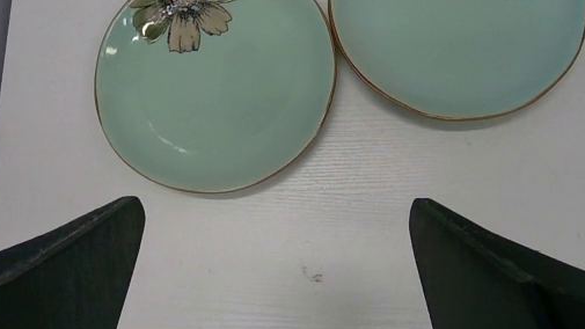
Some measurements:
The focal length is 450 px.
[request] Quick one: lateral offset from the jaws to the mint plate at x=217, y=89? Report lengths in inches.
[reply] Left by 2.3 inches.
[request] Estimate how much forward motion is left before the fingertips draw even with the mint plate at x=217, y=89. Report lengths in inches.
[reply] Around 7.7 inches.
